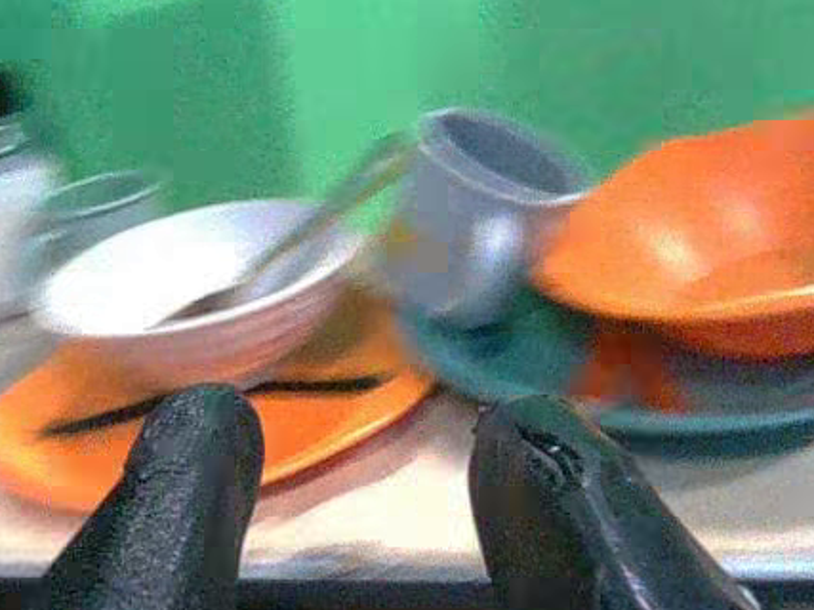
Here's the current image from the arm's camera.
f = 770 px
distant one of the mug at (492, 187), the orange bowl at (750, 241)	The orange bowl
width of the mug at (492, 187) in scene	6.6 centimetres
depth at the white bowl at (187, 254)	44.3 centimetres
